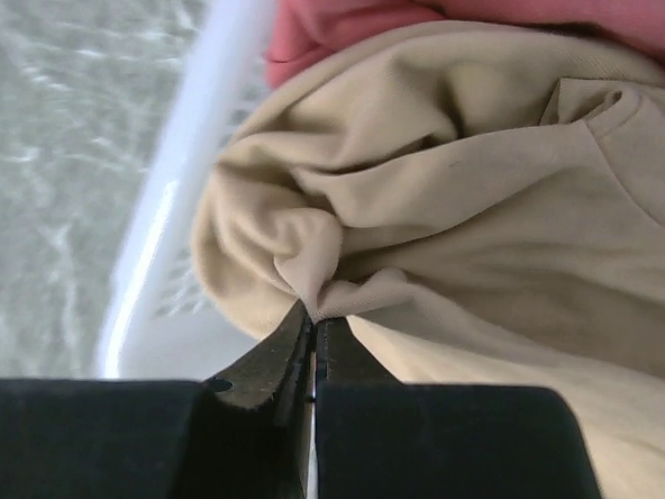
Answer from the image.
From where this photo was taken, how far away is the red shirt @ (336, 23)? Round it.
5 inches
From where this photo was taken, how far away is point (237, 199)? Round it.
5 inches
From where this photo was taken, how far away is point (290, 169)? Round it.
5 inches
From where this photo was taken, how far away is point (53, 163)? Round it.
13 inches
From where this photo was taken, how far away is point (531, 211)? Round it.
5 inches
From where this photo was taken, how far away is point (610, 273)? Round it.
5 inches
